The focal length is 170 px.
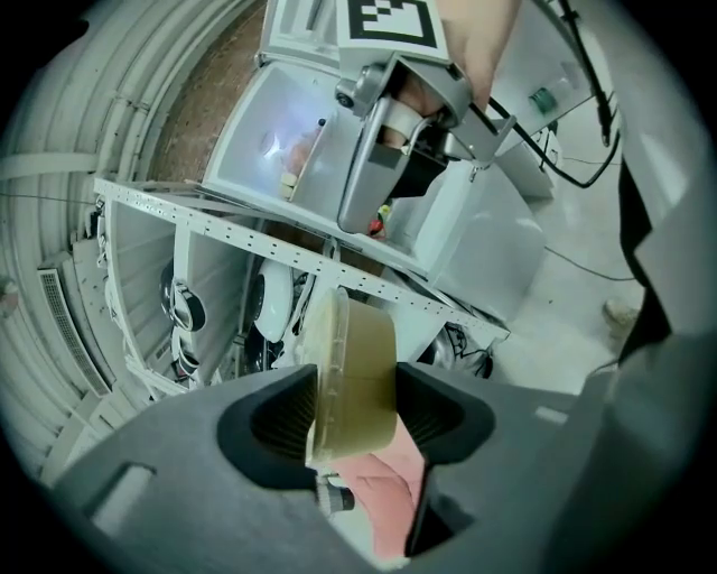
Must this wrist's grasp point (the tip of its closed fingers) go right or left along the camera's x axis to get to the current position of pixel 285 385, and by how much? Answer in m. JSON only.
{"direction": "left", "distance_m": 0.038}

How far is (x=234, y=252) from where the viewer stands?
70.8 centimetres

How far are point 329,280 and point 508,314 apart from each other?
880 millimetres

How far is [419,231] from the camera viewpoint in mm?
666

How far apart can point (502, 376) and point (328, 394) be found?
103.5cm

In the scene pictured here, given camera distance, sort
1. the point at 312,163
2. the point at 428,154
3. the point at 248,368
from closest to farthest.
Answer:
the point at 428,154 → the point at 312,163 → the point at 248,368

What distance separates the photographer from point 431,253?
59.2cm

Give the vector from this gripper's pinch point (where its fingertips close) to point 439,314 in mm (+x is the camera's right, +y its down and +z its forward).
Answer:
(260, 43, 410)

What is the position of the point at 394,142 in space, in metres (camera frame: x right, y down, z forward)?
(0.023, -0.090, 0.087)

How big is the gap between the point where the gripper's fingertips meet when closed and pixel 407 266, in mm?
521

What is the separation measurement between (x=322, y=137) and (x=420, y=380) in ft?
2.565

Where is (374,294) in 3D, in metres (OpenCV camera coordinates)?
(0.047, 0.026, 0.474)

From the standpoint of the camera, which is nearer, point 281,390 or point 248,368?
point 281,390

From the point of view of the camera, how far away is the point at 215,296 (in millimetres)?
628

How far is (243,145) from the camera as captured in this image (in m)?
0.401

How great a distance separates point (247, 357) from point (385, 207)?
965 mm

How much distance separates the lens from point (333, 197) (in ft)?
2.723

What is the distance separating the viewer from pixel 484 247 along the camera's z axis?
52.4 cm

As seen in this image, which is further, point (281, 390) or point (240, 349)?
point (240, 349)

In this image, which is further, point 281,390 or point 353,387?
point 353,387

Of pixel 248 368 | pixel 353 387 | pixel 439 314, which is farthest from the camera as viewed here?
pixel 248 368

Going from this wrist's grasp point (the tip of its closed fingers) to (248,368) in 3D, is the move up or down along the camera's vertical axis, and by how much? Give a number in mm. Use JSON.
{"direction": "down", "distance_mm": 372}

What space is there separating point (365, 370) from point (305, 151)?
689 mm

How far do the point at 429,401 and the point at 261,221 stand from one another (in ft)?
3.020

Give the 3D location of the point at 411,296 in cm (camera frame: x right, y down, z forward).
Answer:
(16.1, 3.5, 49.5)

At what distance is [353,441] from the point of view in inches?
2.83

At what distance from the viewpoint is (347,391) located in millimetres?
81
